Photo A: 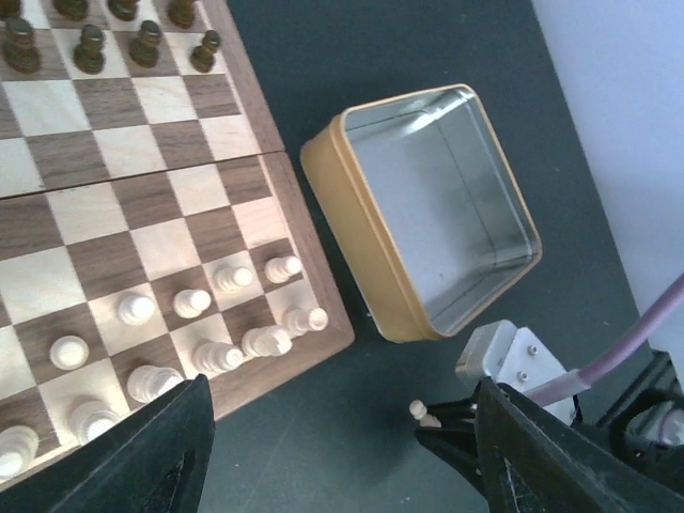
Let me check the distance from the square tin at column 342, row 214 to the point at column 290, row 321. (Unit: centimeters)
Approx. 9.5 cm.

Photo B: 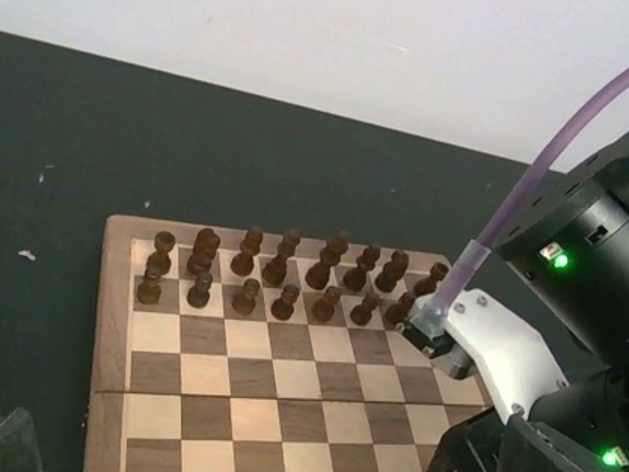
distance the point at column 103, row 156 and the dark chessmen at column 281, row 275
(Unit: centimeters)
Approx. 19.5 cm.

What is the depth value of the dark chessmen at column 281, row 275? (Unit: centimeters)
Approx. 43.0 cm.

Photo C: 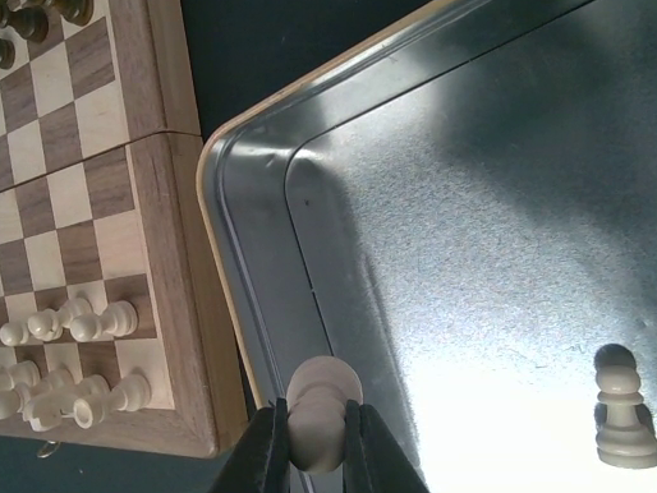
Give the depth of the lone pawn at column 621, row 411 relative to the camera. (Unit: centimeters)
Approx. 14.8 cm.

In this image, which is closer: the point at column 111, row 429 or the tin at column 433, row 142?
The tin at column 433, row 142.

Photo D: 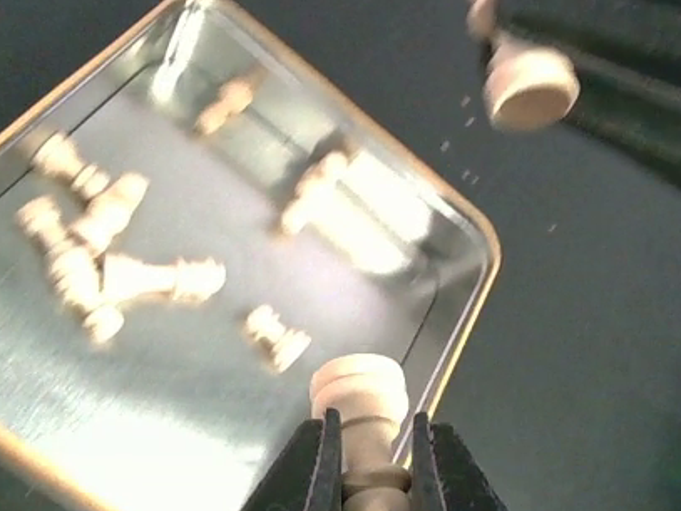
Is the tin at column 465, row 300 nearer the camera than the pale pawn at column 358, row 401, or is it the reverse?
The pale pawn.

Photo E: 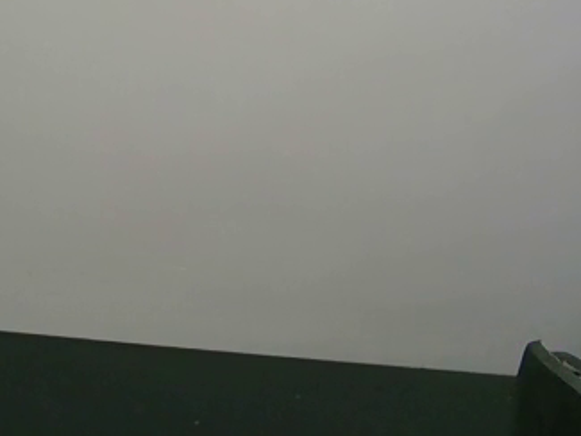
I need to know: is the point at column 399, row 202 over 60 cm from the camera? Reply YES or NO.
YES.

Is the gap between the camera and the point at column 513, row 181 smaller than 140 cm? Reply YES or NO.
YES.

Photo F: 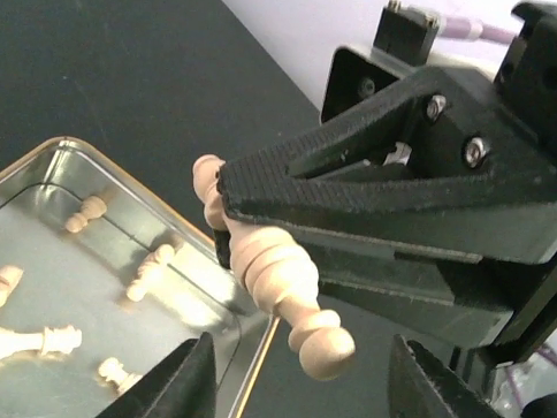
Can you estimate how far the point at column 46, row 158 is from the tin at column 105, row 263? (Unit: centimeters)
Approx. 7.7 cm.

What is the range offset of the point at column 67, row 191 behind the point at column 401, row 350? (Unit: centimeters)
Approx. 22.5 cm.

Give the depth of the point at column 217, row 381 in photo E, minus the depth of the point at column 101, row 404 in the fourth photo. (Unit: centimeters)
48.0 cm.

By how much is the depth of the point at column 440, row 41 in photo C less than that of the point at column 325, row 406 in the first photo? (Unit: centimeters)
15.6 cm.

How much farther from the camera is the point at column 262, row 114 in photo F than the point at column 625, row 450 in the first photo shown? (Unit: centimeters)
29.1 cm.

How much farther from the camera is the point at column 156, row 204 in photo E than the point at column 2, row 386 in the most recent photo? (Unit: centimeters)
45.5 cm.

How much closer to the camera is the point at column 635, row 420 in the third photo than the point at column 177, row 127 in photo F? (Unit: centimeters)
27.7 cm.

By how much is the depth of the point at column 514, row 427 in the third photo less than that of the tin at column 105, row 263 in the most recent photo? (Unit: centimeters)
13.6 cm.

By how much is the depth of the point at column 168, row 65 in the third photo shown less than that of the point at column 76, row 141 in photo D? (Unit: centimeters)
6.4 cm.

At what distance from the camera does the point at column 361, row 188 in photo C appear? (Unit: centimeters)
Approx. 19.2 cm.

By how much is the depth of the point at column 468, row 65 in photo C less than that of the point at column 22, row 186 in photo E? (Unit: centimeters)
46.5 cm.

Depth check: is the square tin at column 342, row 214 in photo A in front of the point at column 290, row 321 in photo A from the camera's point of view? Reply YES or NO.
NO.

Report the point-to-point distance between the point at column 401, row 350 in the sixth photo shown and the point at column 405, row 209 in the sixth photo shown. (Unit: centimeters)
Approx. 3.0 cm.

